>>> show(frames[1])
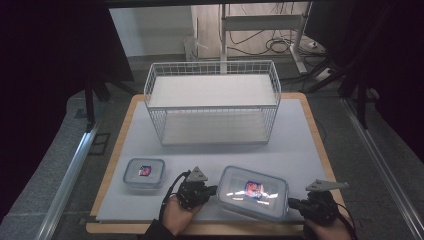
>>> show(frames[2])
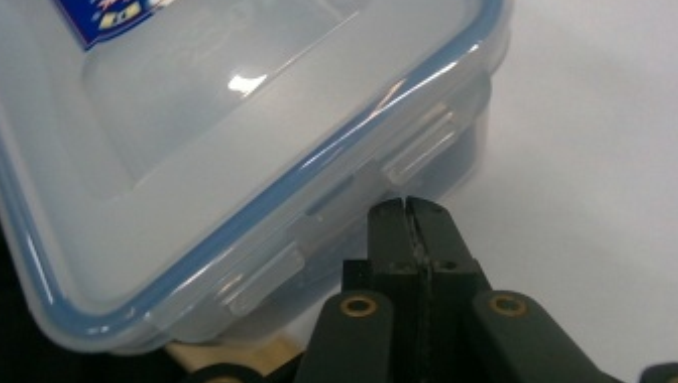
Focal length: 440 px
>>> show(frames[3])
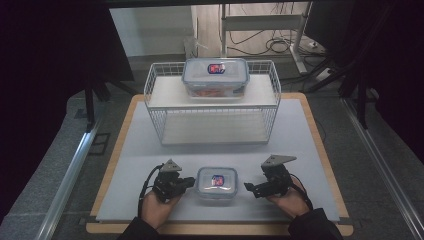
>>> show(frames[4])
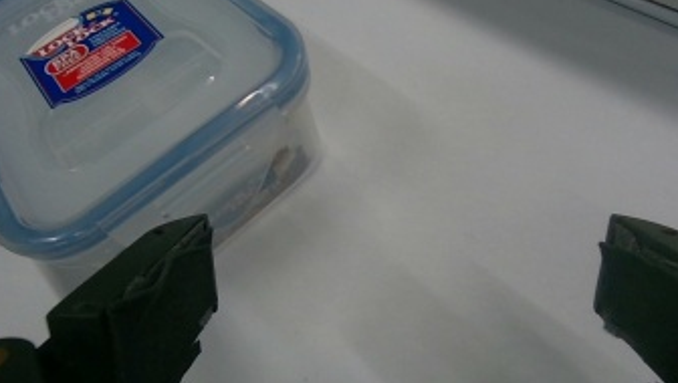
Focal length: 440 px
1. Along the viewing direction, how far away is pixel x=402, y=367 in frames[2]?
77 millimeters
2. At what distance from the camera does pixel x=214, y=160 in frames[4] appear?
113 millimeters
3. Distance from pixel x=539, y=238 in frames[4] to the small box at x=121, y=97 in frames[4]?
128 millimeters
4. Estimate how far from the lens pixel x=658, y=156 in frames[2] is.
149 millimeters
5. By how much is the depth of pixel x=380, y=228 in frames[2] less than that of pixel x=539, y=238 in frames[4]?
37 millimeters
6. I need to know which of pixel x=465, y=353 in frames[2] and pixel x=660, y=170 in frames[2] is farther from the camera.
Pixel x=660, y=170 in frames[2]
